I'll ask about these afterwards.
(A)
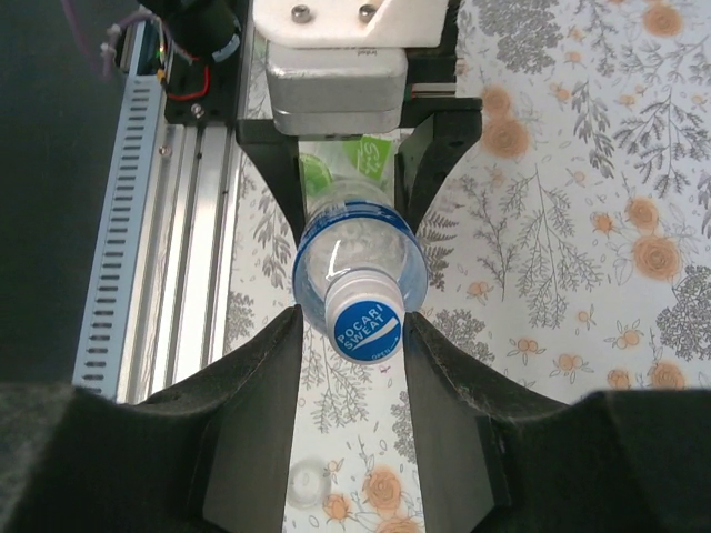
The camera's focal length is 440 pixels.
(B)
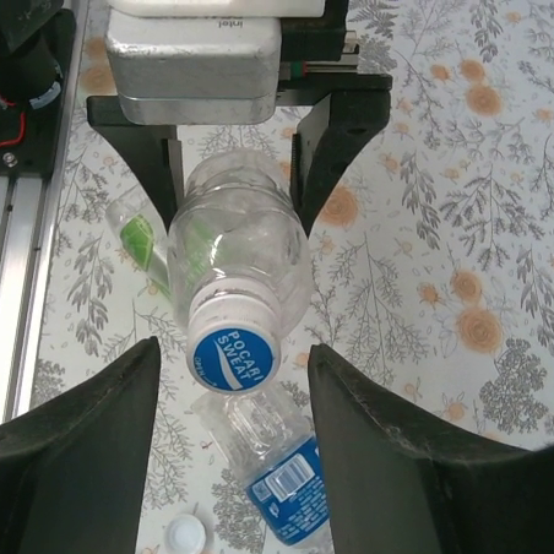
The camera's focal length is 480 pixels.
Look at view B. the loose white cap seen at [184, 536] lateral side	Left.
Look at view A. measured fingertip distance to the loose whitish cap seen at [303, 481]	25.2 centimeters.
